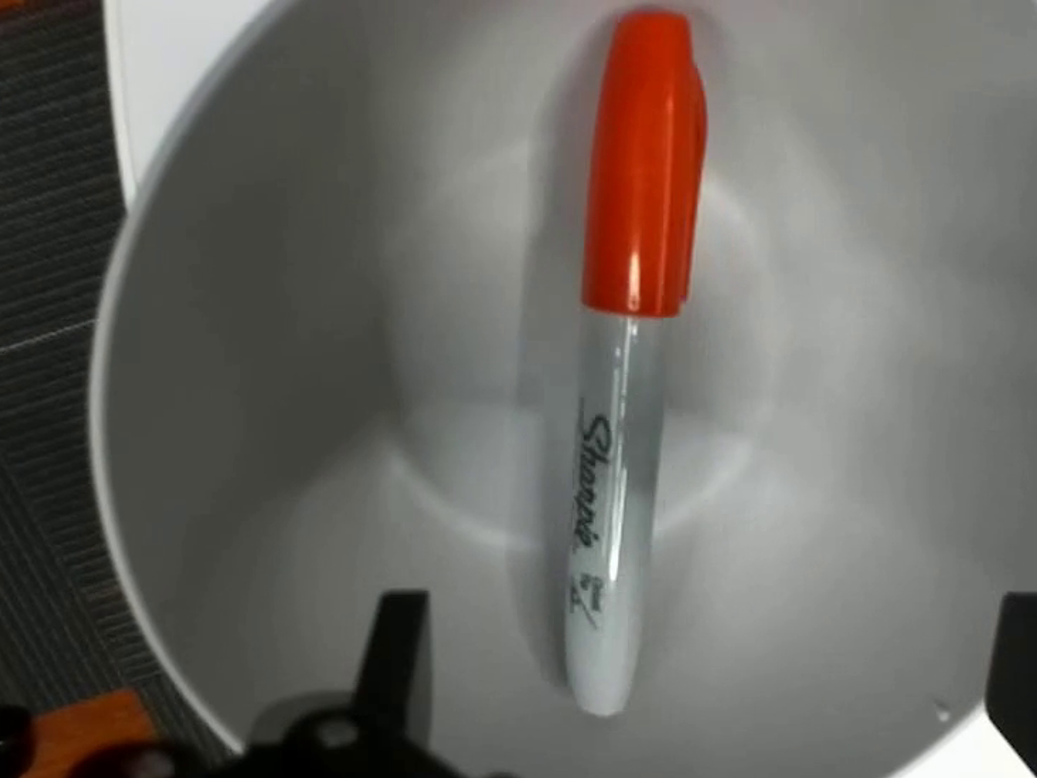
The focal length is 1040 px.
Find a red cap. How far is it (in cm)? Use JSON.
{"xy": [652, 97], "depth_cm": 18.4}
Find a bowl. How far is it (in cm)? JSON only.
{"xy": [911, 352], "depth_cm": 21.2}
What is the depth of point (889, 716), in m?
0.204
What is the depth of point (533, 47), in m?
0.193
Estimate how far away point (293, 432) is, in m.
0.204
